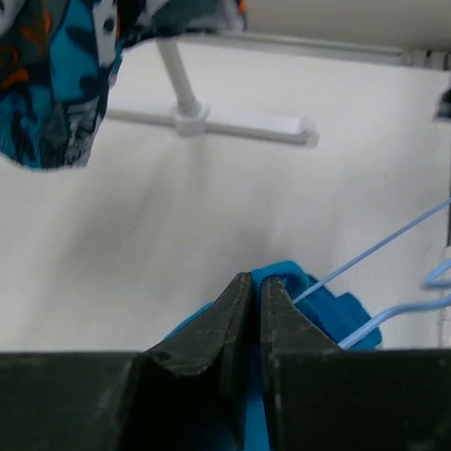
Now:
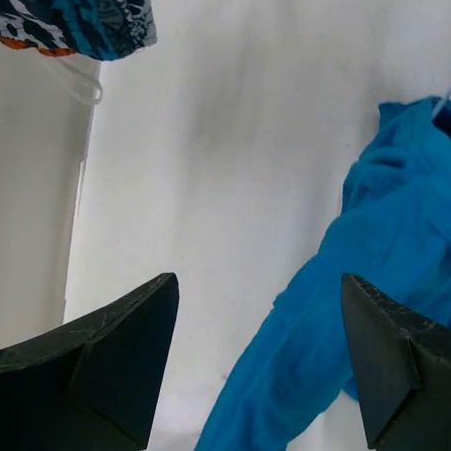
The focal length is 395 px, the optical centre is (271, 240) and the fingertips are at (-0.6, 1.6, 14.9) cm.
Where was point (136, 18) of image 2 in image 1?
[77, 144]
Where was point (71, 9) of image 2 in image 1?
[11, 114]
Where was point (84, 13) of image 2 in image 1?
[24, 122]
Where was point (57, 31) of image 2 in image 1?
out of view
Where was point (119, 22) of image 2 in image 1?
[59, 143]
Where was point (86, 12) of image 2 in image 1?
[27, 122]
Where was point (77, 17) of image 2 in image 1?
[13, 122]
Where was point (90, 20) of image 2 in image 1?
[27, 130]
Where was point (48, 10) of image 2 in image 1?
out of view
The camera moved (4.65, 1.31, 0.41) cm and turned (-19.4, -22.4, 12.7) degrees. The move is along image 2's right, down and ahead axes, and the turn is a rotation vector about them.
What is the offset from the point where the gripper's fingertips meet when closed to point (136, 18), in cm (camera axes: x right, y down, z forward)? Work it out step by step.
Same point in image 1: (77, 144)
Lens distortion: small
Without the rotation = (77, 144) rotated by (19.4, 22.4, -12.7) degrees = (202, 37)
Shift in x = 202 - 136 = 66 px
Pixels from centre = 202 - 271 = -69 px
Depth = (focal length × move right - pixels from centre × move ahead) / shift = (395 × 4.65 - (-69) × 0.41) / 66 = (1836.75 - (-28.29)) / 66 = 1865.04 / 66 = 28.3 cm
Right of the camera ≈ -9.8 cm
Down from the camera ≈ -16.1 cm
Offset = (right, down, depth) - fingertips = (-9.8, -16.1, 28.3) - (-0.6, 1.6, 14.9) = (-9.2, -17.7, 13.4) cm
Between the fingers? no
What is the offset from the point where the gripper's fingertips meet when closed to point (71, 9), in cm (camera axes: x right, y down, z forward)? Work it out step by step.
Same point in image 1: (11, 114)
Lens distortion: small
Without the rotation = (11, 114) rotated by (19.4, 22.4, -12.7) degrees = (140, 29)
Shift in x = 140 - 71 = 69 px
Pixels from centre = 140 - 271 = -131 px
Depth = (focal length × move right - pixels from centre × move ahead) / shift = (395 × 4.65 - (-131) × 0.41) / 69 = (1836.75 - (-53.71)) / 69 = 1890.46 / 69 = 27.4 cm
Right of the camera ≈ -14.1 cm
Down from the camera ≈ -16.2 cm
Offset = (right, down, depth) - fingertips = (-14.1, -16.2, 27.4) - (-0.6, 1.6, 14.9) = (-13.5, -17.8, 12.5) cm
Between the fingers? no
